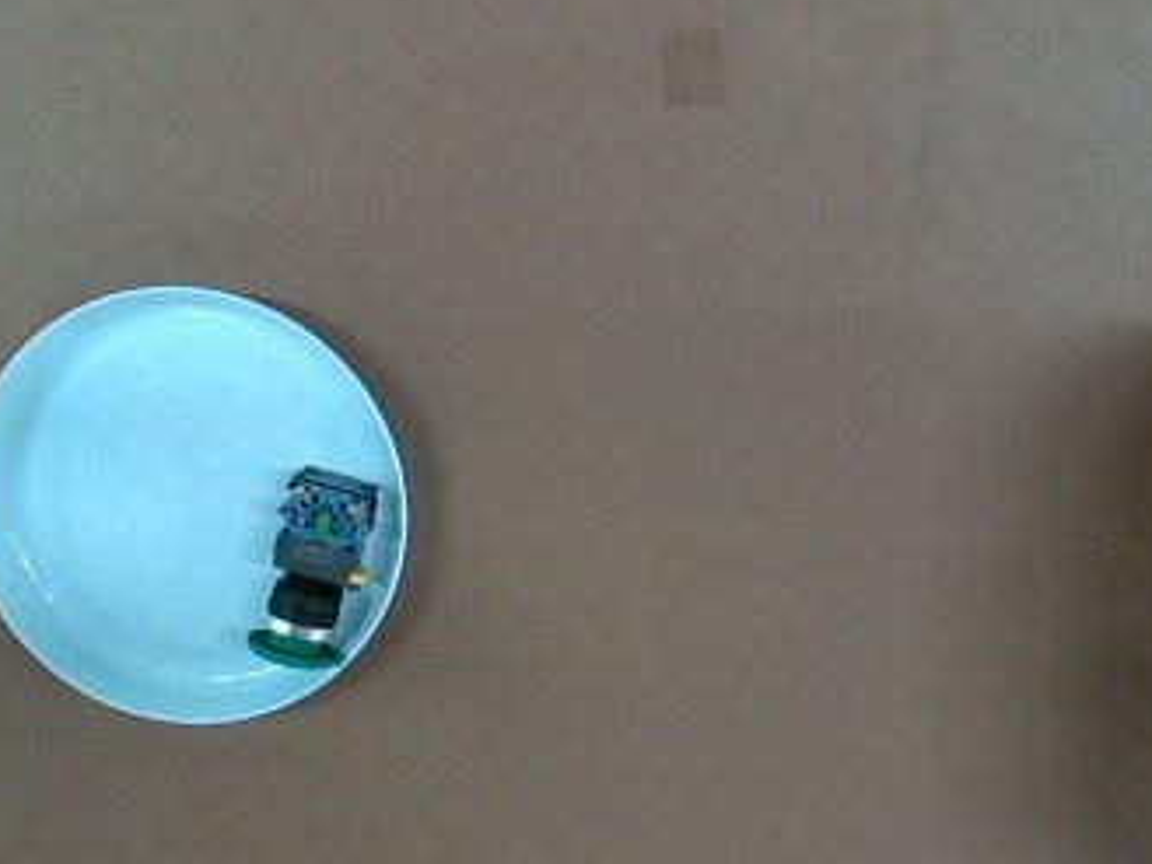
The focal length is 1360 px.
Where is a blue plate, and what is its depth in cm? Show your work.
Pixel: (145, 432)
Endpoints: (187, 288), (187, 722)
Size in the image = 722 - 288 = 434 px
Real size ~ 18.4 cm
Depth = focal length * real size / size in the image = 1360 * 18.4 / 434 = 57.7 cm
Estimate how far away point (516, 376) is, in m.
0.562
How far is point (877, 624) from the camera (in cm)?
57.6
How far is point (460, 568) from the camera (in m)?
0.577
